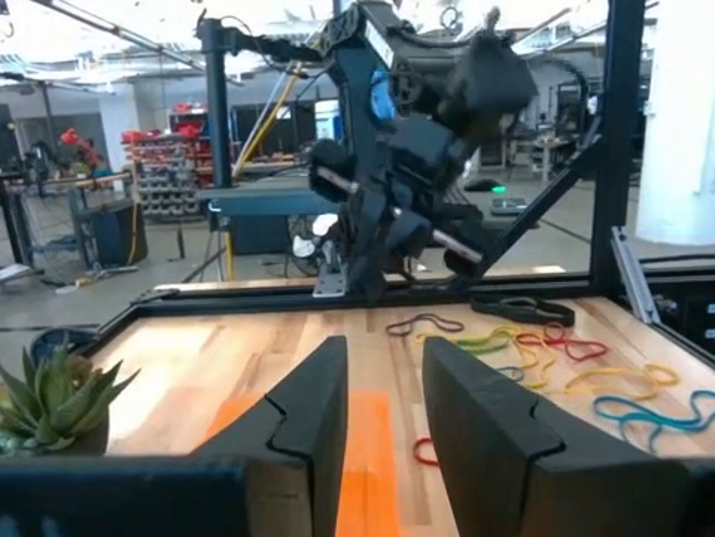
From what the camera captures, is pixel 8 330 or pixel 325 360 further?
pixel 8 330

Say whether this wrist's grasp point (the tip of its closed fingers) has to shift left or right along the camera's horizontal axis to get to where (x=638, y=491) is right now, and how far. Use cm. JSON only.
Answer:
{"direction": "right", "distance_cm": 1.7}

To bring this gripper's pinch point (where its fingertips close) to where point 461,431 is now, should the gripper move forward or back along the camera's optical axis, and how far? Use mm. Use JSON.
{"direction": "back", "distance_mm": 28}

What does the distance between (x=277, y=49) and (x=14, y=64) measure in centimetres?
415.4

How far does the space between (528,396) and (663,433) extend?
42.9cm

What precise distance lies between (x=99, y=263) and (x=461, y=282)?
3.482m

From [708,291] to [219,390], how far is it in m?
0.706

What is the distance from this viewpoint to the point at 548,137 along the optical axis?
3.756 meters

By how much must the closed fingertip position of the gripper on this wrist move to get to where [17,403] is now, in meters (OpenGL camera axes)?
(-0.237, -0.071, -0.205)

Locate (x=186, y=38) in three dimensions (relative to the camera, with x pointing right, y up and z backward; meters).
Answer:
(-1.530, 2.062, -4.267)

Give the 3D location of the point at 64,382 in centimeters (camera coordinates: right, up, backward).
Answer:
(-20.8, -8.1, -33.3)

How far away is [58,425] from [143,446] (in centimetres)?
12.5

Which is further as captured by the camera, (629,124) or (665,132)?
(665,132)

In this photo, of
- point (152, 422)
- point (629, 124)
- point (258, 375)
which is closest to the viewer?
point (152, 422)

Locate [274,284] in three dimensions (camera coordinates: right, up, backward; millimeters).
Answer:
(-141, -27, -820)

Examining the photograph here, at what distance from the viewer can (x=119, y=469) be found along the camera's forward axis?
0.034 m

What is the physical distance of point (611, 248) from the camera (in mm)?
714

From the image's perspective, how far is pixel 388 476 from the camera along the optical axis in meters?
0.306

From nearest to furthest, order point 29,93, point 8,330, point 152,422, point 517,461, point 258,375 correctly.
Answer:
point 517,461 < point 152,422 < point 258,375 < point 8,330 < point 29,93

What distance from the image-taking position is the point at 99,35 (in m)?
4.060

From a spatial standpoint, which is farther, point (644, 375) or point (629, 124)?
point (629, 124)

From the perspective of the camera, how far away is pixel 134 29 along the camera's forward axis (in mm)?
4121

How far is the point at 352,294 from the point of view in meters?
0.744

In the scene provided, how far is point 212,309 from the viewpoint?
0.742 meters

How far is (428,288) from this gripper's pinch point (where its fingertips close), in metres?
0.641

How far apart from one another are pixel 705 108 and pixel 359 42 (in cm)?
340.4

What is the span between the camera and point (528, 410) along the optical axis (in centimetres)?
7.1
